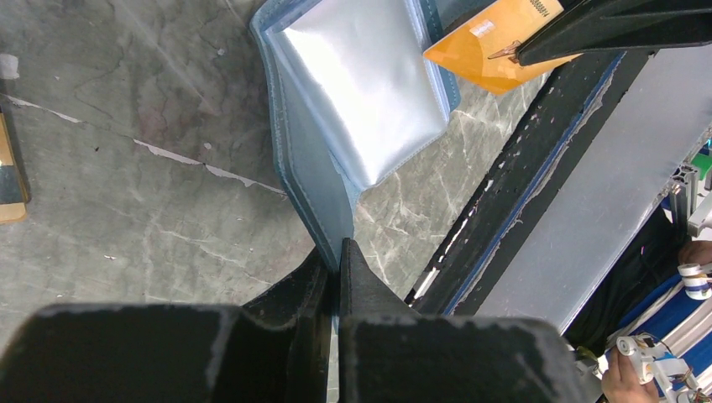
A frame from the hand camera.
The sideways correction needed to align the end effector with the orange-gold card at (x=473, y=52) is 2.4 inches to the right.
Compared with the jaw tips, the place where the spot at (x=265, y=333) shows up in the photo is lower.
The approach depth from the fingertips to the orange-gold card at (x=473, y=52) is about 3.4 inches.
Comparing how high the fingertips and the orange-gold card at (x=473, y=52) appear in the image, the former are lower.
